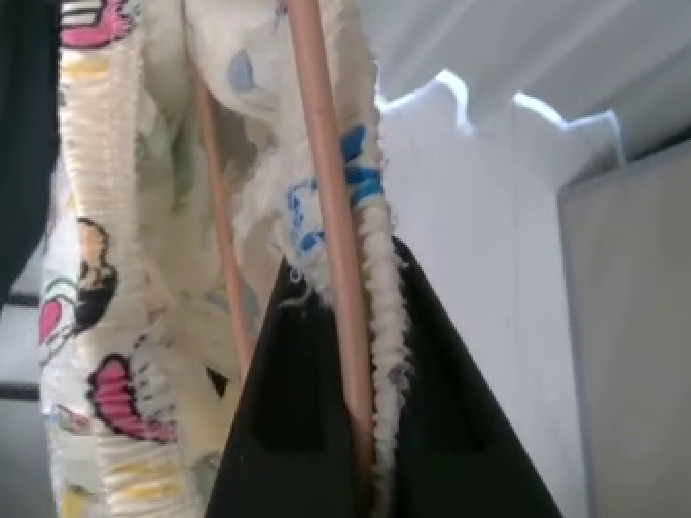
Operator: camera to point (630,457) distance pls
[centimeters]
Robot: 121.7 centimeters
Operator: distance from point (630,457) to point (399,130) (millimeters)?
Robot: 731 millimeters
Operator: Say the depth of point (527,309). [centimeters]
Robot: 133.6 centimeters
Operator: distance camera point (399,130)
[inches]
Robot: 51.8 inches
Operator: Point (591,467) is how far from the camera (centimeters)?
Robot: 128.8 centimeters
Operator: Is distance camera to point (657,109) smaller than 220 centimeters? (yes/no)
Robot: yes
